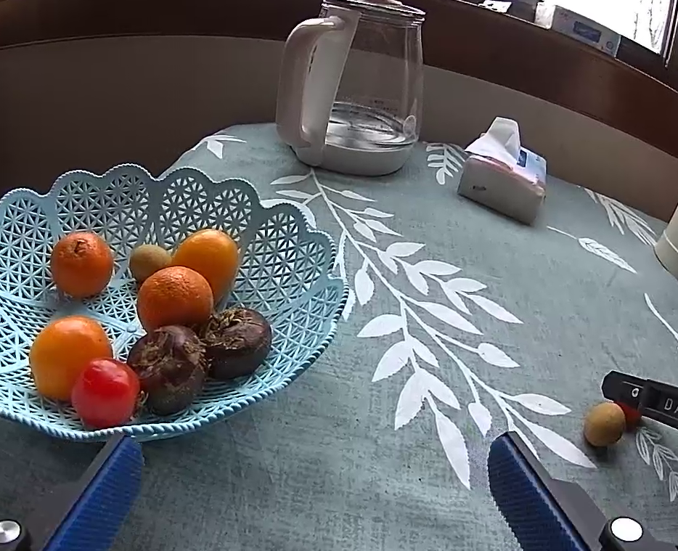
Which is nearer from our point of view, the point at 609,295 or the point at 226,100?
the point at 609,295

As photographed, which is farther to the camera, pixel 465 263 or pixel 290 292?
pixel 465 263

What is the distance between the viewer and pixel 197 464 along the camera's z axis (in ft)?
0.57

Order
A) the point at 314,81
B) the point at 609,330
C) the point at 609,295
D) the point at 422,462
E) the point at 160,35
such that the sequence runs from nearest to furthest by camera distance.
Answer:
the point at 422,462, the point at 609,330, the point at 609,295, the point at 314,81, the point at 160,35

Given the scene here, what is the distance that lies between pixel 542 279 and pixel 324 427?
0.25m

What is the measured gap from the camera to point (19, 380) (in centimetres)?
16.6

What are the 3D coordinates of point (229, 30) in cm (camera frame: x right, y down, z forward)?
(-16.2, -38.3, 60.2)

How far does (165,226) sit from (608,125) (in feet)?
2.32

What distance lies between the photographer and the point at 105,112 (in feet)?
2.20

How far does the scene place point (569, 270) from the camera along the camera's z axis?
38.4 centimetres

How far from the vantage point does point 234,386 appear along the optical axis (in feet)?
0.66

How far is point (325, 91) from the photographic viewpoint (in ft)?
1.38

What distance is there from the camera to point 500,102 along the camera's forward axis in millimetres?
638

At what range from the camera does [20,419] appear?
0.11 metres

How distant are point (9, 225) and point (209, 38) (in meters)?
0.52

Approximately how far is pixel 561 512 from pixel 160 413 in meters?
0.16

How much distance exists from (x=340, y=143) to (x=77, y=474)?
0.40m

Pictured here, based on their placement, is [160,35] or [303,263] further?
[160,35]

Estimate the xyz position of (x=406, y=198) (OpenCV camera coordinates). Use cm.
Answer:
(6.7, -7.6, 43.5)

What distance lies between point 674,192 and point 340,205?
27.49 inches

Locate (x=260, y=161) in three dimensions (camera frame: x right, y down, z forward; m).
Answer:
(-0.079, -0.118, 0.444)

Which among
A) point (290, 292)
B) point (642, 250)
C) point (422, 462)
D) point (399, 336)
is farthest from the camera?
point (642, 250)

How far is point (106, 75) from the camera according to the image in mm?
636
